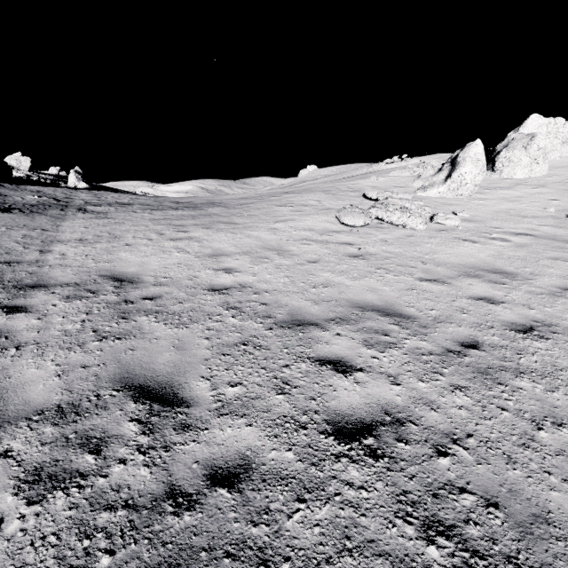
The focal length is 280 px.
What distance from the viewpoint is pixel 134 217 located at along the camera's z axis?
43.1ft

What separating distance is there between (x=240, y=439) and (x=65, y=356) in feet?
9.54

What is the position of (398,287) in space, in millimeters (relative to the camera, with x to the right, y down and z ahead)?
(2580, 90, 6426)

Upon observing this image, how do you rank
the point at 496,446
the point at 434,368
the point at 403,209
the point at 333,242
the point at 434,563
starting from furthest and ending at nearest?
the point at 403,209
the point at 333,242
the point at 434,368
the point at 496,446
the point at 434,563

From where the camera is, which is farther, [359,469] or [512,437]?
[512,437]

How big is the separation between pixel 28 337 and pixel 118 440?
2876 mm

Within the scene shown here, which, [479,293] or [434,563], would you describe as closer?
[434,563]

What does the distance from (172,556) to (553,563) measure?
276 cm

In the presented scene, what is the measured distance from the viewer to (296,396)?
11.3 ft

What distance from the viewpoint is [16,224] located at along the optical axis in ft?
36.5

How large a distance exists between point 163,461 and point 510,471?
3.31 m

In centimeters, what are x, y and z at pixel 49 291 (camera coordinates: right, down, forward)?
(-492, 16, 596)

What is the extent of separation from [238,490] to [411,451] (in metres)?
1.74

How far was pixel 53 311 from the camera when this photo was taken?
17.0ft

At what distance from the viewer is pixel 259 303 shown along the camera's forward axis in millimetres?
5680

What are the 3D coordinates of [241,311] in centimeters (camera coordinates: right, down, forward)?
(-79, 51, 536)

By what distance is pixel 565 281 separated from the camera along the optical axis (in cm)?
683

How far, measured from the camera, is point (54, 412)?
10.2ft

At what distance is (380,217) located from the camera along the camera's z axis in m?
10.8

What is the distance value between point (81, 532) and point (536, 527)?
355 cm

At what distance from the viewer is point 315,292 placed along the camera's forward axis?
620 centimetres

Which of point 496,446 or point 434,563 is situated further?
point 496,446

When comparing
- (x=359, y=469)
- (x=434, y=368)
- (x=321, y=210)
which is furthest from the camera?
(x=321, y=210)
